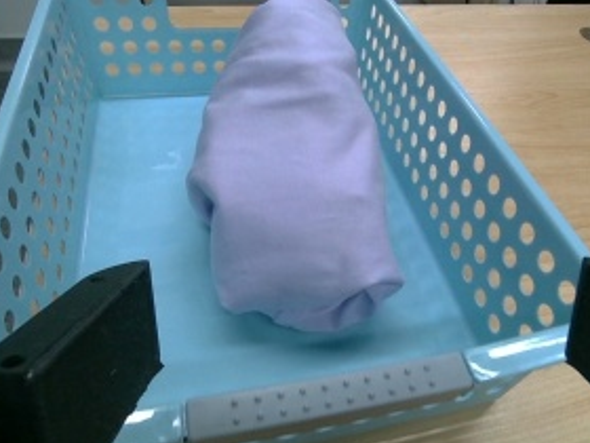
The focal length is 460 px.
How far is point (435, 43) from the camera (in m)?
0.445
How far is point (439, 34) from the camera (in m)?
0.460
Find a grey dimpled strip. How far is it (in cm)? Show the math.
Position in the image: (249, 414)
Edge pixels: (187, 426), (470, 376)
Apparent size = √((470 - 187)² + (426 - 376)²) = 287 px
Actual size ≈ 7.8 cm
Distance from the camera = focal length · actual size / apparent size = 460 · 7.8 / 287 = 12.5 cm
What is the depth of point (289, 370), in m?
0.212
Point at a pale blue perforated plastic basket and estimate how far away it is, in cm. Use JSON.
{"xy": [79, 207], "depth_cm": 24.9}
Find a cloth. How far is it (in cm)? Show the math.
Position in the image: (285, 180)
Edge pixels: (189, 184), (378, 152)
Apparent size = √((378 - 189)² + (184 - 152)²) = 192 px
Actual size ≈ 8.6 cm
Distance from the camera = focal length · actual size / apparent size = 460 · 8.6 / 192 = 20.6 cm
